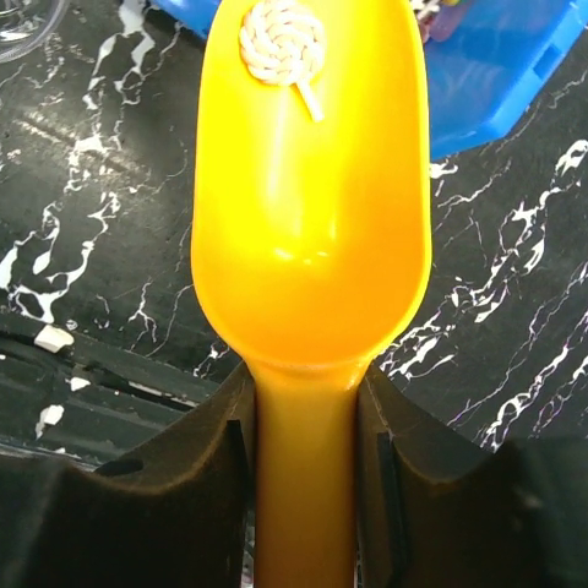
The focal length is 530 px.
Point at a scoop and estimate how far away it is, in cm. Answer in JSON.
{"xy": [312, 186], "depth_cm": 14.8}
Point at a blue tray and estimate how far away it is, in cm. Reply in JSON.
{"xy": [493, 64], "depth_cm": 22.2}
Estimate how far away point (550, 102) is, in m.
0.34
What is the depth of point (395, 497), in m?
0.07
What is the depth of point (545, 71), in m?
0.21
